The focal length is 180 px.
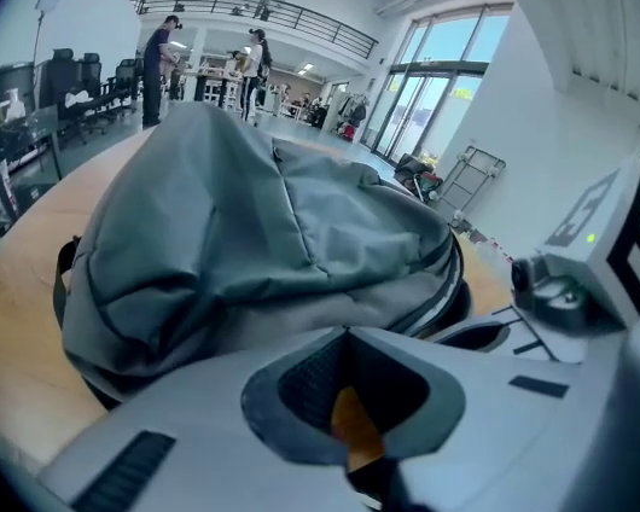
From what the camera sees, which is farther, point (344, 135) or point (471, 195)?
point (344, 135)

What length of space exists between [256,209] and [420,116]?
4357 mm

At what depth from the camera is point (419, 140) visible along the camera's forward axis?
2765mm

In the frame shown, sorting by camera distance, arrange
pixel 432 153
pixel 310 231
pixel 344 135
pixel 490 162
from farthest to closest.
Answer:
1. pixel 344 135
2. pixel 432 153
3. pixel 490 162
4. pixel 310 231

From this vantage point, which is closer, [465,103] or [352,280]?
[352,280]

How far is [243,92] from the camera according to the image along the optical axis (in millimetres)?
2014

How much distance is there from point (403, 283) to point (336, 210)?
0.12 m

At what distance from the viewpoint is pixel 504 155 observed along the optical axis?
1.37m

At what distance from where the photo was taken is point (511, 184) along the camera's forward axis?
1.35m

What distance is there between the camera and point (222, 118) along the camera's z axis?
0.18m

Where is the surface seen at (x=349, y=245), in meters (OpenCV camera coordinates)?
(0.030, -0.010, 0.183)

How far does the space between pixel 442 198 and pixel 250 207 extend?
2.83 m

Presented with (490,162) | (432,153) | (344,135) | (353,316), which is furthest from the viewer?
(344,135)

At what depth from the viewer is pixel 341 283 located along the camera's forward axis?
149 mm

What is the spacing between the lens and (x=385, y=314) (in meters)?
0.14

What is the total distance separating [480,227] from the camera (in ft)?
5.67

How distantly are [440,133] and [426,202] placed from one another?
1486 millimetres

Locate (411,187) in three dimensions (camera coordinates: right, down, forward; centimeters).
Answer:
(142.1, -106.6, 250.0)

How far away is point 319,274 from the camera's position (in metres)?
0.14

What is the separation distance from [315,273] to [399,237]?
0.13m

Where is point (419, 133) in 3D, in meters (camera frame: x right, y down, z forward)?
(1.957, -2.458, 2.822)

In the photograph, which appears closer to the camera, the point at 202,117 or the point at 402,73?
the point at 202,117

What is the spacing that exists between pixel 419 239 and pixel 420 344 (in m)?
0.21
